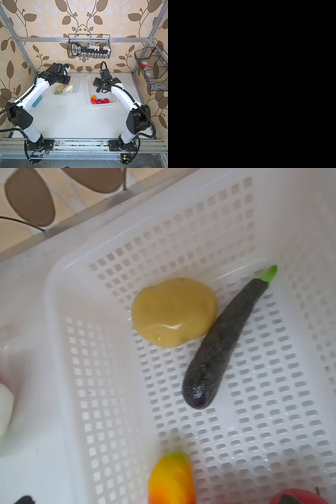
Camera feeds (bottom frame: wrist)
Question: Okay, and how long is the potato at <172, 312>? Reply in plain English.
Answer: My estimate is 3.6 inches.

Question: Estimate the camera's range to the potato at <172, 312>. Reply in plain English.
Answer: Close to 9.7 inches.

